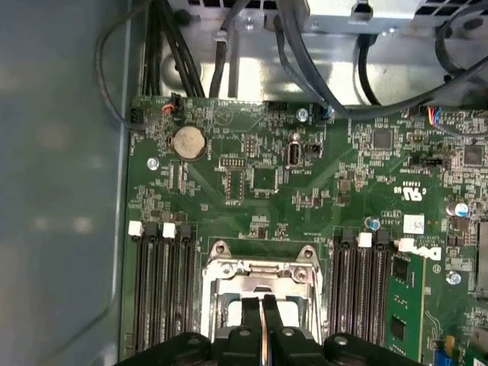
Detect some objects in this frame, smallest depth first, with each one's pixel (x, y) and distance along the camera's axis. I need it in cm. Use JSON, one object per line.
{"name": "black cable", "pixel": [291, 29], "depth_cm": 12.9}
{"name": "black cable", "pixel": [293, 75], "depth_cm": 14.0}
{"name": "black cable", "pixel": [443, 56], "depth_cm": 18.0}
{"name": "black memory slot", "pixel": [376, 335], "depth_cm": 18.7}
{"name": "black memory slot", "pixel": [363, 274], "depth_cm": 18.7}
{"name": "black memory slot", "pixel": [347, 259], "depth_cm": 18.8}
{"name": "black memory slot", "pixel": [335, 287], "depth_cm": 18.9}
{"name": "black cable", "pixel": [454, 133], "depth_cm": 19.0}
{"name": "black memory slot", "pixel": [142, 258], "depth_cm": 19.0}
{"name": "black memory slot", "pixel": [187, 246], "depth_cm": 19.0}
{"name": "black memory slot", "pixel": [158, 267], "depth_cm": 19.1}
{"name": "black memory slot", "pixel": [172, 282], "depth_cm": 19.1}
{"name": "green motherboard", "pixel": [393, 209], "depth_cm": 19.2}
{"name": "black cable", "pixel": [364, 41], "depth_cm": 20.1}
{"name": "black cable", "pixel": [172, 30], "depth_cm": 20.2}
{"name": "black cable", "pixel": [146, 79], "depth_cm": 20.8}
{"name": "black cable", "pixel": [221, 51], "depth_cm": 20.9}
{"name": "black cable", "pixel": [156, 45], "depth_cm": 21.0}

